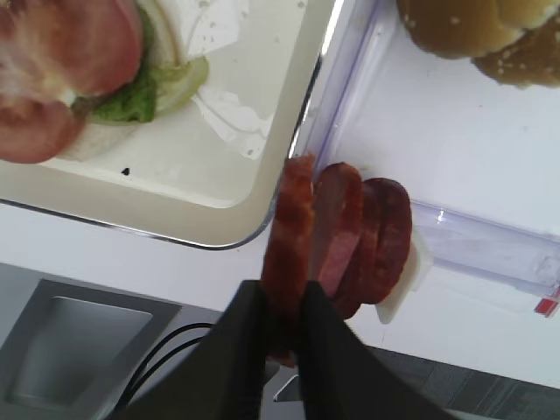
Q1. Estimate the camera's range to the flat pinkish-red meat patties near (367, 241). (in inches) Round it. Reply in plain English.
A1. Maybe 7 inches.

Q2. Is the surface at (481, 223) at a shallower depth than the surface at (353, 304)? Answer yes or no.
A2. no

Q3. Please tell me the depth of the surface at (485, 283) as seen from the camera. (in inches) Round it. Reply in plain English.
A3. Roughly 10 inches.

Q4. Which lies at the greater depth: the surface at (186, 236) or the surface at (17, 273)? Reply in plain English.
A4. The farther one is the surface at (17, 273).

